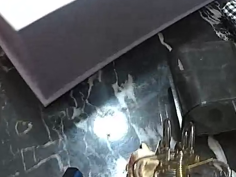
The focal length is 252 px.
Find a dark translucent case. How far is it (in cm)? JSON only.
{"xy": [212, 85], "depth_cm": 11.8}
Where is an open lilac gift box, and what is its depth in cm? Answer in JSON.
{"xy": [130, 11], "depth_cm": 14.7}
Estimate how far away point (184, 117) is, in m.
0.123
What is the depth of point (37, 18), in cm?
10.4
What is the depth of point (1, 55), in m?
0.169
